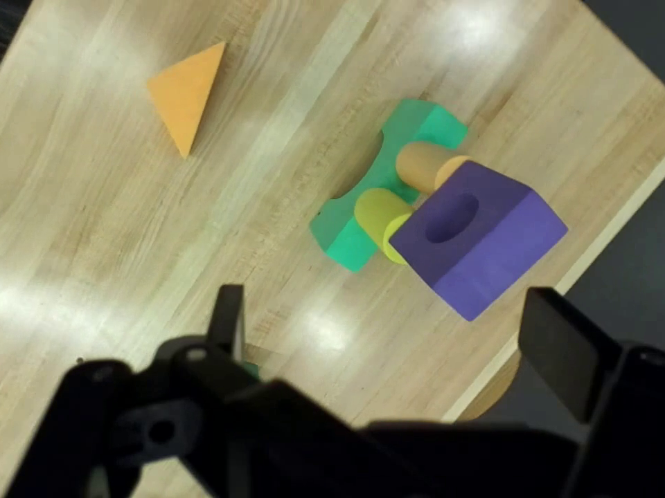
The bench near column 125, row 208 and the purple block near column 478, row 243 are 324 mm apart.
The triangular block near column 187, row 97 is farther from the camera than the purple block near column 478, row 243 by 118 mm.
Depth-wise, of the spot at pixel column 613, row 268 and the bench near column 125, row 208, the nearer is the bench near column 125, row 208.
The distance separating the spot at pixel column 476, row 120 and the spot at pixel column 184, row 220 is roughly 300 mm.
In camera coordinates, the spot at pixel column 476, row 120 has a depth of 511 mm.
